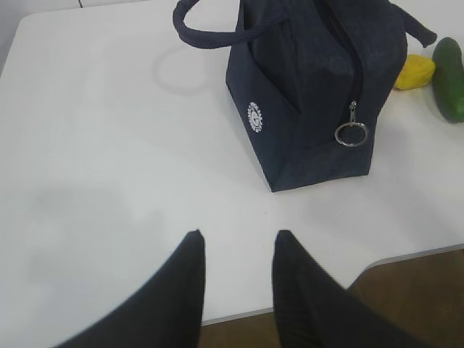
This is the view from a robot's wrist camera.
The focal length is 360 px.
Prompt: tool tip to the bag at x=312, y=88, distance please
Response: around 0.208 meters

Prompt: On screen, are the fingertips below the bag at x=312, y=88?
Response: yes

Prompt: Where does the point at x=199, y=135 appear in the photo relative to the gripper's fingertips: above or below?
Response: above

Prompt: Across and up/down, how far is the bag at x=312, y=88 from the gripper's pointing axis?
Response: right 0.063 meters and up 0.024 meters

